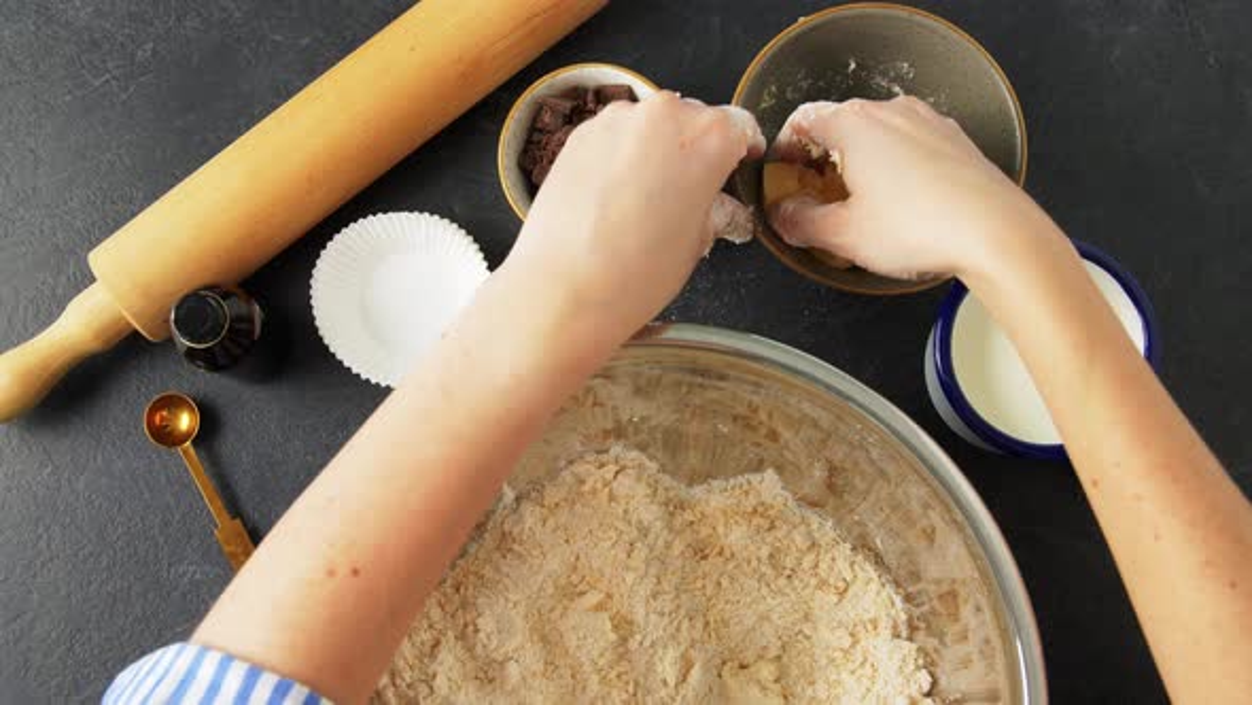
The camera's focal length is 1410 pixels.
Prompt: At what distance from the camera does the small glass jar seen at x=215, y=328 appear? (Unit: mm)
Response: The distance between the lens and the small glass jar seen at x=215, y=328 is 565 mm.

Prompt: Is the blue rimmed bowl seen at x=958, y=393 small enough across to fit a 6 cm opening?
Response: No

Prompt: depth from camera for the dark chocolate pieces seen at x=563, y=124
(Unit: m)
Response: The range from the camera to the dark chocolate pieces seen at x=563, y=124 is 0.575 m.

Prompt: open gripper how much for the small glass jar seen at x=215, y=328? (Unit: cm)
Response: The small glass jar seen at x=215, y=328 measures 3.7 cm across.

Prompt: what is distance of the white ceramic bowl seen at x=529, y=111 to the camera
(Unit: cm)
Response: From where the picture was taken, the white ceramic bowl seen at x=529, y=111 is about 57.7 cm away.

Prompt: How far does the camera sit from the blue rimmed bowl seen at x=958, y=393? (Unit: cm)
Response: The depth of the blue rimmed bowl seen at x=958, y=393 is 54.8 cm.

